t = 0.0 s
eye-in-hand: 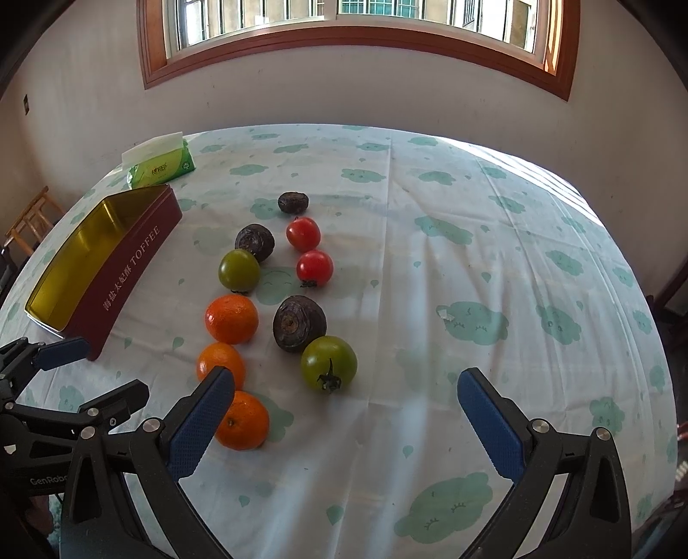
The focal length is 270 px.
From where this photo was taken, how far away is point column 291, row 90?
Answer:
Around 25.6 inches.
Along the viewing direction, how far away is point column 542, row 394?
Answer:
Its depth is about 6.4 inches.
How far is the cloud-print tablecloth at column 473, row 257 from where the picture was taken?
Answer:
10.2 inches or so.
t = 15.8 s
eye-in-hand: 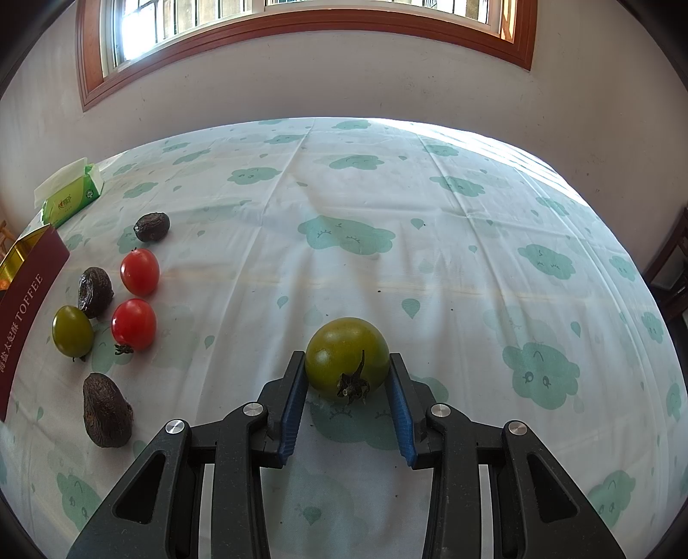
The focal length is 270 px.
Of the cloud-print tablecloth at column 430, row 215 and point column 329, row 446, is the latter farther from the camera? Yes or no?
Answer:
No.
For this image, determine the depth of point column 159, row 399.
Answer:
Looks like 4.3 inches.
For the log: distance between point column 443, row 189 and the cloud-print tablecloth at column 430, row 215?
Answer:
roughly 2.5 inches
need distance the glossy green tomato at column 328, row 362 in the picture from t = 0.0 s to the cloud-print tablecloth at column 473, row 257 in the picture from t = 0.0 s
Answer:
7.8 inches
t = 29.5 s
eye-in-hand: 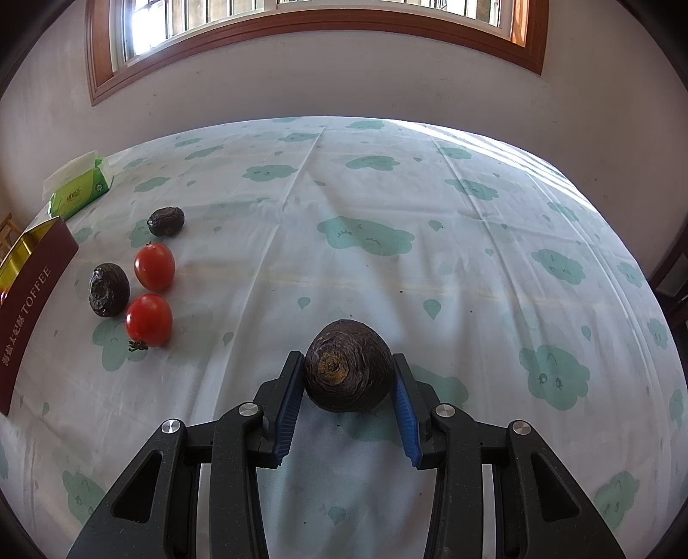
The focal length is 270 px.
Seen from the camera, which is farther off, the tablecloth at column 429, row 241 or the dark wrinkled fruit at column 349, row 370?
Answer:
Probably the tablecloth.
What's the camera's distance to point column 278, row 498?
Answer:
It's 3.3 inches away.
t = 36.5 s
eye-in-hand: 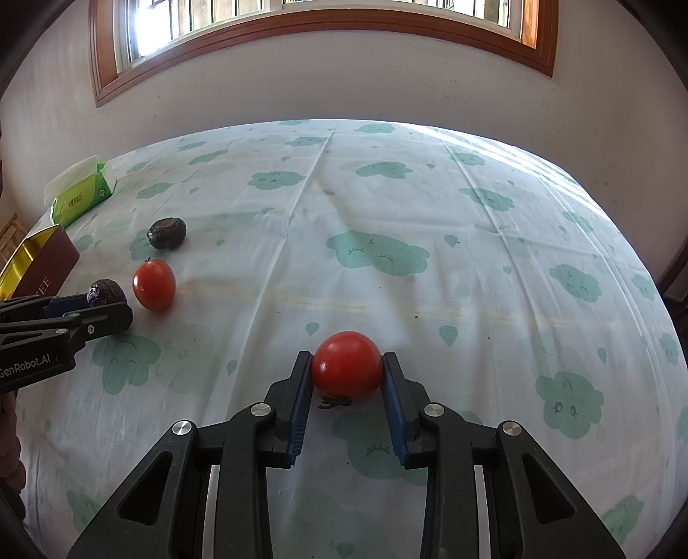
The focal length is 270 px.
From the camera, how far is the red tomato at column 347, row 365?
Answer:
Around 4.0 inches.
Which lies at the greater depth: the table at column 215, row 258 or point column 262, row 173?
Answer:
Point column 262, row 173 is the more distant one.
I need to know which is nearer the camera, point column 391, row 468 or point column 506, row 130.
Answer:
Point column 391, row 468 is nearer.
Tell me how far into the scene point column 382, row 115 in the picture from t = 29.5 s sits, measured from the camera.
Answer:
Depth: 23.6 inches.
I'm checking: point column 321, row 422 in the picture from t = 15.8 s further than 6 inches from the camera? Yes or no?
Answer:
No.
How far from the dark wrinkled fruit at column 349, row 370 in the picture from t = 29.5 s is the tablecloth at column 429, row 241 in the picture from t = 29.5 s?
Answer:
Looks like 5.2 inches.
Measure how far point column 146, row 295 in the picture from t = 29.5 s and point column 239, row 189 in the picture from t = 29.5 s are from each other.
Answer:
I'd say 6.4 inches.
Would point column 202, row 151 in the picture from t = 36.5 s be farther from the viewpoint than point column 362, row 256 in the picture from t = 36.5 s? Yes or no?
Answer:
Yes.
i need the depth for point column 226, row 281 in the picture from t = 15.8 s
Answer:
6.4 inches from the camera.
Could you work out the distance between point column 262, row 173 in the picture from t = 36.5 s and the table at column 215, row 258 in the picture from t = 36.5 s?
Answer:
5.7 inches or so.
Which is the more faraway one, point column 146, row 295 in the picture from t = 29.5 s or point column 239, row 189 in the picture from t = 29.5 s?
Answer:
I think point column 239, row 189 in the picture from t = 29.5 s.
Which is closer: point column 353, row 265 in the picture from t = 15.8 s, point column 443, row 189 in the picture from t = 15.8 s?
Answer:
It's point column 353, row 265 in the picture from t = 15.8 s.
